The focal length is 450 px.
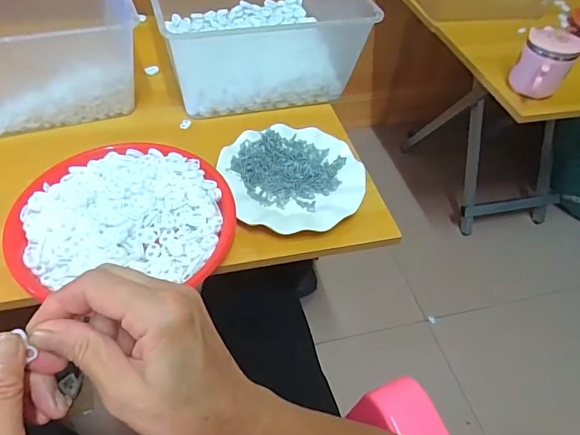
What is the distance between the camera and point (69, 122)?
1.960 ft

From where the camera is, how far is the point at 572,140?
3.899 ft

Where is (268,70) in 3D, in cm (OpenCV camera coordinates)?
(-3.3, -22.1, 67.6)

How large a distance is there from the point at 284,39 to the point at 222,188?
30.0cm

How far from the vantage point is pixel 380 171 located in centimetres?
131.0

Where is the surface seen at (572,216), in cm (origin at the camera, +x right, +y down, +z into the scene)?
(72.0, -0.3, 118.7)

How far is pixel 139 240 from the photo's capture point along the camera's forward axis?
47.2 centimetres

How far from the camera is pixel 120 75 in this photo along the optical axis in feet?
1.902

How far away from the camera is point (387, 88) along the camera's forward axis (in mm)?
1336

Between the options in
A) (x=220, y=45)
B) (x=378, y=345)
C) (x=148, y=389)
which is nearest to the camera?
(x=148, y=389)

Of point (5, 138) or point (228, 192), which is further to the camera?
point (5, 138)

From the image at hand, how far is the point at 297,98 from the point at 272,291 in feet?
0.986

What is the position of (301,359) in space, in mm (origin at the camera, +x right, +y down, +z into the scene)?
(13, 166, 527)

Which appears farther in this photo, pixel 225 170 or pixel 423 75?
pixel 423 75

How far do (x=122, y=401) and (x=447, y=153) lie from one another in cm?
110.6

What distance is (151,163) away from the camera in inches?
20.47

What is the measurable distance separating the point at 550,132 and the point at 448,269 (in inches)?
15.97

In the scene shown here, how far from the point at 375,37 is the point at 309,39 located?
67.8 cm

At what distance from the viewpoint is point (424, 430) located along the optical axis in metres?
0.391

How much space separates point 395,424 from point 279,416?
0.190 metres

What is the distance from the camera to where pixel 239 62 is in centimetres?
68.1

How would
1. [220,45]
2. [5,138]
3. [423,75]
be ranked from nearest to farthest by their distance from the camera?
[5,138], [220,45], [423,75]
